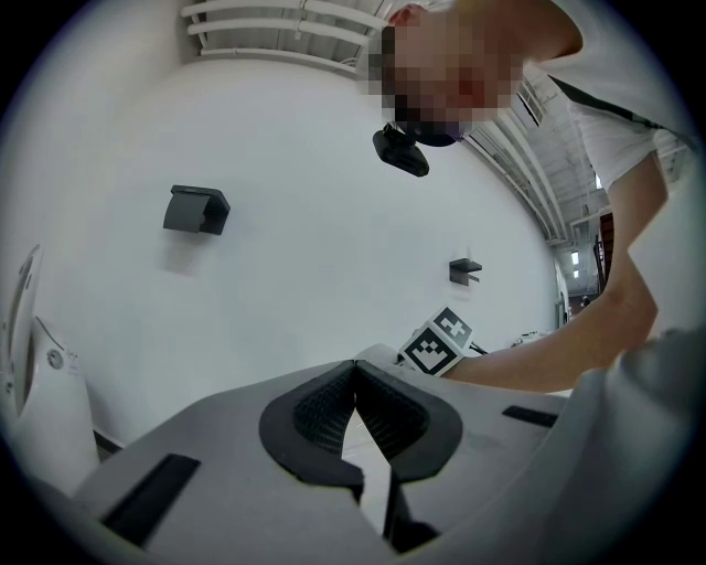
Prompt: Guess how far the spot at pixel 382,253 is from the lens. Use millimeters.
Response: 674

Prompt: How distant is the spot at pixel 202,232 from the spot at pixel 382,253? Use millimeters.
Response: 678

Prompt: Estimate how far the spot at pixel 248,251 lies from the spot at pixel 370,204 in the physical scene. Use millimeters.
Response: 522

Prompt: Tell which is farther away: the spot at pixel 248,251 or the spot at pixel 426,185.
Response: spot at pixel 426,185

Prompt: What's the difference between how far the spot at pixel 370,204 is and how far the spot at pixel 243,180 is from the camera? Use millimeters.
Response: 180

